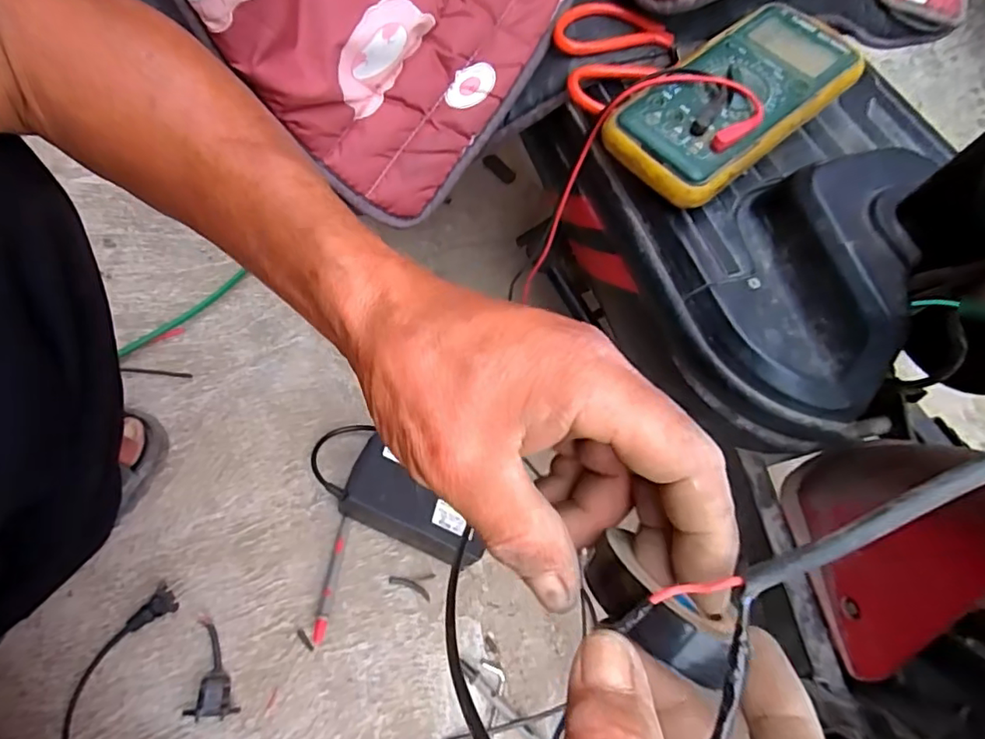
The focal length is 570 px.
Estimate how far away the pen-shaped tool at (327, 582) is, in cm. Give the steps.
Edges: (345, 517), (315, 647)
Physical size across the view ~ 13.4 cm
Size in the image = sqrt((345 - 315)**2 + (647 - 517)**2) = 133 px
Distance = focal length * physical size / size in the image = 570 * 13.4 / 133 = 57.4 cm
